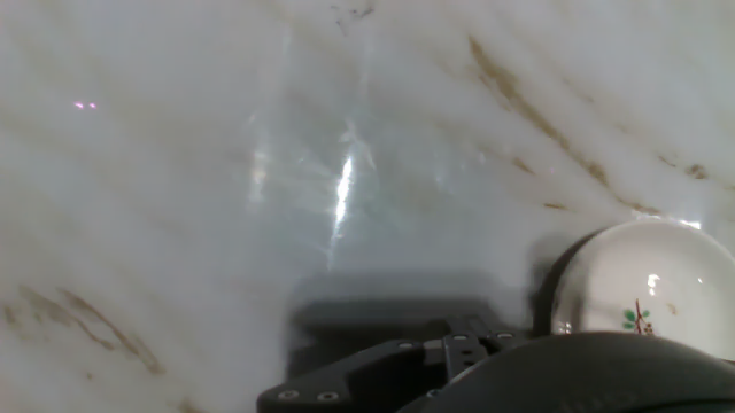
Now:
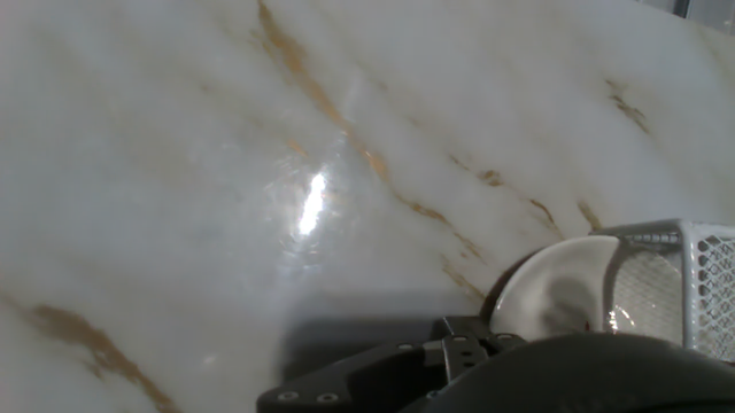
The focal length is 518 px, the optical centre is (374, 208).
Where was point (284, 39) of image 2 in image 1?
[497, 69]
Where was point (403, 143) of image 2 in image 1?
[615, 149]
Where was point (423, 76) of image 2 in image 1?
[623, 85]
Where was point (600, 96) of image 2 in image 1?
out of view
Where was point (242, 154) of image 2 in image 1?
[476, 177]
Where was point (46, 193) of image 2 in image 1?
[320, 232]
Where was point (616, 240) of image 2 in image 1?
out of view
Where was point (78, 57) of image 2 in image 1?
[326, 110]
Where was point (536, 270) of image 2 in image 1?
out of view
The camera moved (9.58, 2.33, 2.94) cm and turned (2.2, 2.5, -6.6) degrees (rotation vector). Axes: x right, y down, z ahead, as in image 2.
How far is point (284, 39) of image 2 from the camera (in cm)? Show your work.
In image 1: (497, 69)
Lens distortion: small
With the camera's turn undone = (497, 69) rotated by (-2.2, -2.5, 6.6) degrees = (486, 105)
Parallax in x = 486 - 284 = 202 px
Pixels from centre = 486 - 374 = 112 px
Depth = (focal length * move right - pixels from centre * move ahead) / parallax = (518 * 9.58 - 112 * 2.94) / 202 = (4962.44 - 329.28) / 202 = 4633.16 / 202 = 22.9 cm
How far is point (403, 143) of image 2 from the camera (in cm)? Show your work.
In image 1: (615, 149)
Lens distortion: small
With the camera's turn undone = (615, 149) rotated by (-2.2, -2.5, 6.6) degrees = (591, 196)
Parallax in x = 591 - 403 = 188 px
Pixels from centre = 591 - 374 = 217 px
Depth = (focal length * move right - pixels from centre * move ahead) / parallax = (518 * 9.58 - 217 * 2.94) / 188 = (4962.44 - 637.98) / 188 = 4324.46 / 188 = 23.0 cm
